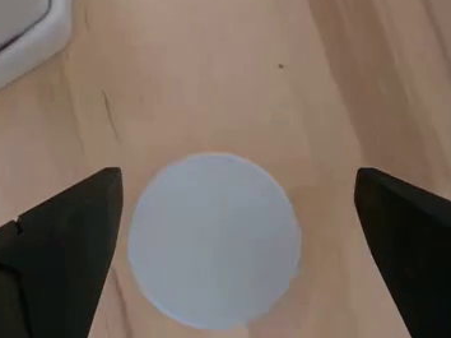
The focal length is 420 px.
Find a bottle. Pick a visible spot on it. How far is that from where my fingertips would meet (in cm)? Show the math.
Where the fingertips would meet: pixel (243, 183), depth ≈ 10.9 cm
Bottle: pixel (214, 239), depth ≈ 10.7 cm
Forward = object depth - fingertip depth = 10.7 - 10.9 = -0.2 cm
Right of the fingertips ≈ -0.8 cm
Down from the fingertips ≈ 1.4 cm
Total distance = √(forward² + right² + down²) = √((-0.2)² + (-0.8)² + 1.4²) = 1.6 cm
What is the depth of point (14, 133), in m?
0.179
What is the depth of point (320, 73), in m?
0.180
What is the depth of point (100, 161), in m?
0.177
